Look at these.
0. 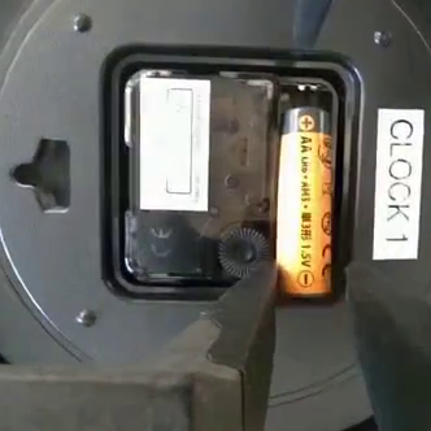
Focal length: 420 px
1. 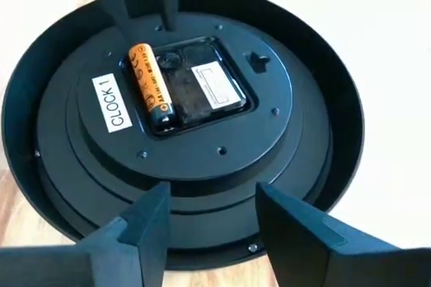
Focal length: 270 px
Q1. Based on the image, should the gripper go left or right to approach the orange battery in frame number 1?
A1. Left.

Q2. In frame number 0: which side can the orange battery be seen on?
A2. Right.

